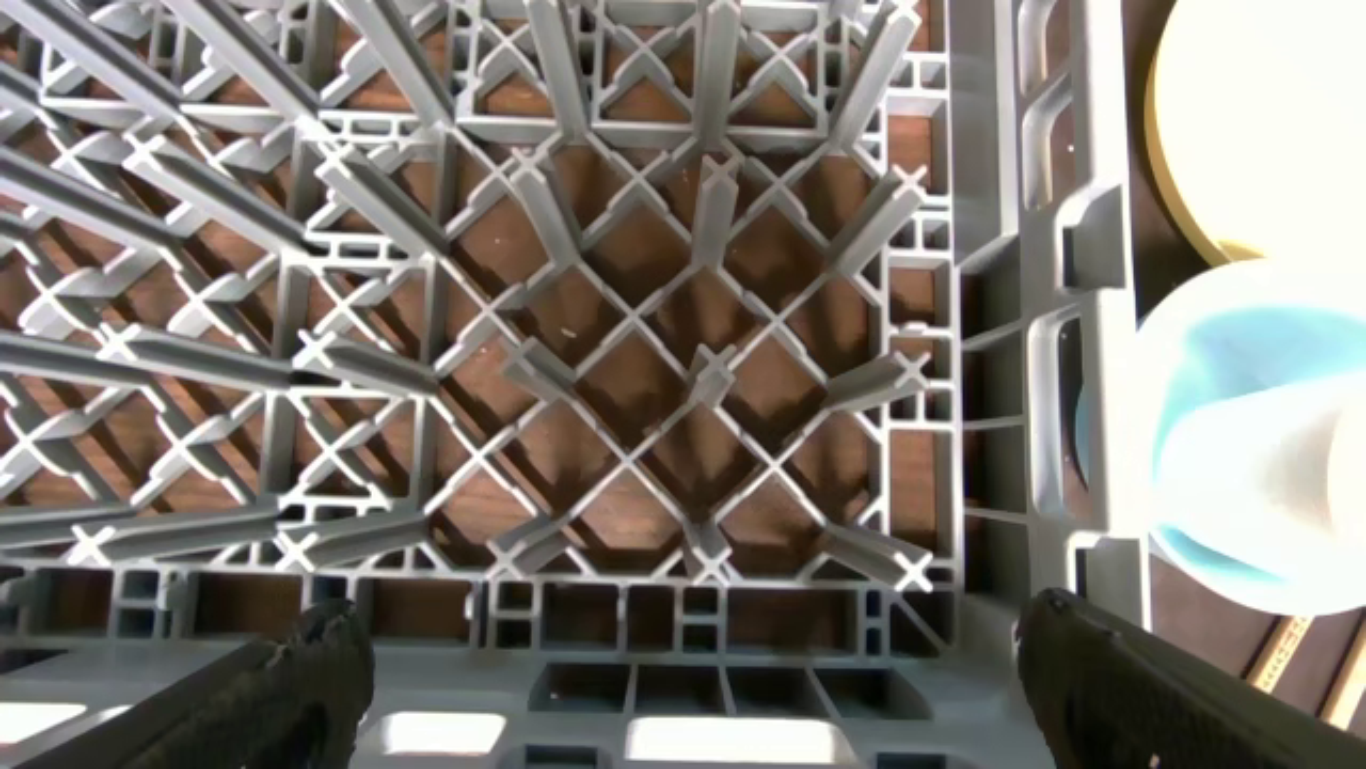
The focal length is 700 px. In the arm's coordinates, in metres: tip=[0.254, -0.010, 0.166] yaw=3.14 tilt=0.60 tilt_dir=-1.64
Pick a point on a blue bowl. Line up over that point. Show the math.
Blue bowl: pixel (1236, 351)
Where the gripper would land: (664, 536)
Error right in the picture ≈ 0.209 m
Error up in the picture ≈ 0.069 m
Picture right, in the arm's axes = (cos(yaw), sin(yaw)) = (cos(3.14), sin(3.14)) = (-1.000, 0.002)
Picture up, in the arm's axes = (-sin(yaw), cos(yaw)) = (-0.002, -1.000)
Move = error right × picture right + error up × picture up = 0.209 × (-1.000, 0.002) + 0.069 × (-0.002, -1.000) = (-0.209, -0.069) m
Target = tip + move = (0.254, -0.010) + (-0.209, -0.069) = (0.045, -0.079) m
Length of the move = √((-0.209)² + (-0.069)²) = 0.220 m
Lined up to begin with (within 0.02 m)? 0.220 ≥ 0.02, so no
